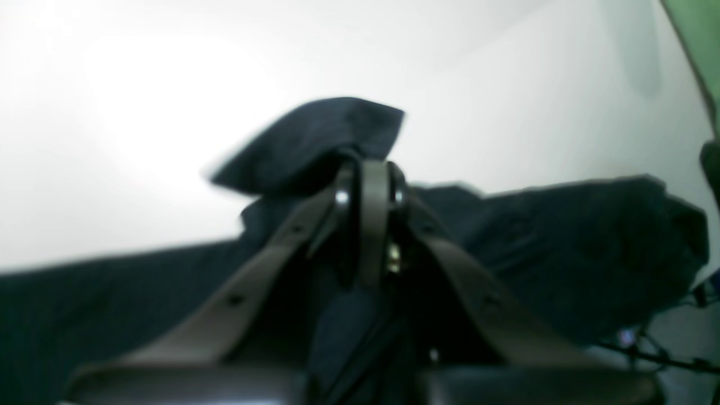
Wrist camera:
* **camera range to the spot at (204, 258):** 20.2 cm
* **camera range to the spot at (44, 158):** 19.2 cm
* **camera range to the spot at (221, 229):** 21.1 cm
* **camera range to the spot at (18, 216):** 18.4 cm
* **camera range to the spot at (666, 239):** 29.2 cm
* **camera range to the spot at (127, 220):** 19.9 cm
